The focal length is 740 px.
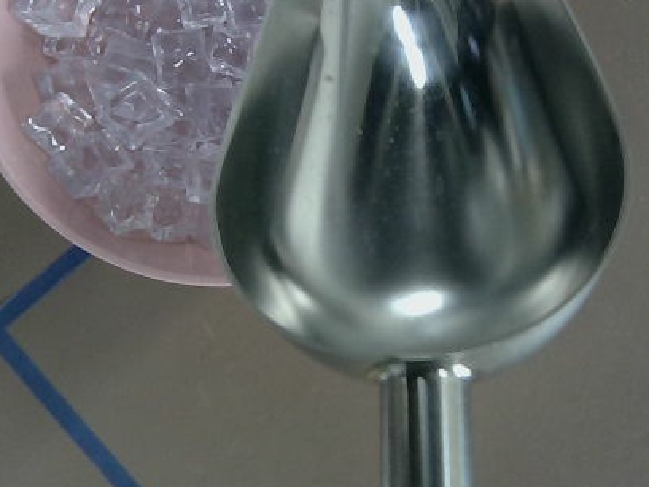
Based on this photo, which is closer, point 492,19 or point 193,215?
point 492,19

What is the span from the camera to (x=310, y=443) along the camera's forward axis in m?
0.376

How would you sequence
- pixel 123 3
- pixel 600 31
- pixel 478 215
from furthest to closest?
pixel 600 31
pixel 123 3
pixel 478 215

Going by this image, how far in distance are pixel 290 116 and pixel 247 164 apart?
1.7 centimetres

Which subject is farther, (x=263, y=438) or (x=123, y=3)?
(x=263, y=438)

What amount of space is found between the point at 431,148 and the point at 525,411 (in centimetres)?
23.5

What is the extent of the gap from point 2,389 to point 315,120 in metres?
0.270

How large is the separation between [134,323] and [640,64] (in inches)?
11.46

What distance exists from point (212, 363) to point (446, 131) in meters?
0.232

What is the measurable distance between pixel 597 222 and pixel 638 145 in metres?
0.229

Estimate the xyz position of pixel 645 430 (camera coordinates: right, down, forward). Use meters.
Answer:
(0.164, 0.096, 0.372)

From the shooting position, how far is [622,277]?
371 mm

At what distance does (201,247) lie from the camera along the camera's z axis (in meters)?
0.310

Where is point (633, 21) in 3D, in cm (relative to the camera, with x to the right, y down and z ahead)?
(16.0, -11.5, 37.0)

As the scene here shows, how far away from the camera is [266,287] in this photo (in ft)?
0.575

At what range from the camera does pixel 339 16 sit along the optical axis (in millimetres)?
192

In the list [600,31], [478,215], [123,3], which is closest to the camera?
[478,215]

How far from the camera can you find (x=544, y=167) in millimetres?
174

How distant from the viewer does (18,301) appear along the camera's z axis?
380 millimetres

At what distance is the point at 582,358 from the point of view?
0.372m

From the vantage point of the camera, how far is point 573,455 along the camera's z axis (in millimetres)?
373

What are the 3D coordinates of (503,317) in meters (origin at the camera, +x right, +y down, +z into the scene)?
(0.039, 0.016, 0.159)

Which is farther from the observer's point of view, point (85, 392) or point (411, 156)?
point (85, 392)
